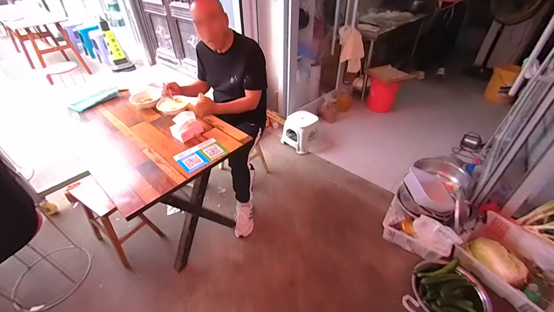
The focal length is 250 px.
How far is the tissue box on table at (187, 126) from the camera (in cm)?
118.6
